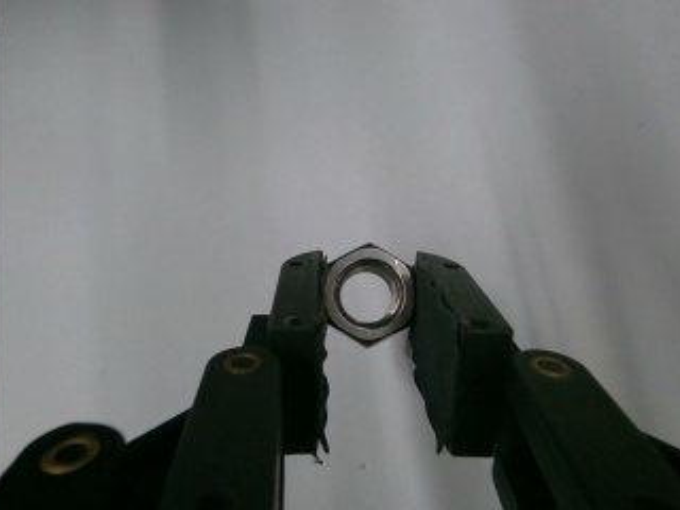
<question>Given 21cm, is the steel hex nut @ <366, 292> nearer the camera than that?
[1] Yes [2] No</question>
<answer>[1]</answer>
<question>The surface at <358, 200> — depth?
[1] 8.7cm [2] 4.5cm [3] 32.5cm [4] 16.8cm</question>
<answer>[4]</answer>
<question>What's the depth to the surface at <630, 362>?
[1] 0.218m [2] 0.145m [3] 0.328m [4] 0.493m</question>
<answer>[2]</answer>
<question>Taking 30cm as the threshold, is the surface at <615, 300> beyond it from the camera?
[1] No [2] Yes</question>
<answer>[1]</answer>
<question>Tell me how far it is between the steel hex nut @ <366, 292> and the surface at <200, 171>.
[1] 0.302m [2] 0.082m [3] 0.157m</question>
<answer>[2]</answer>
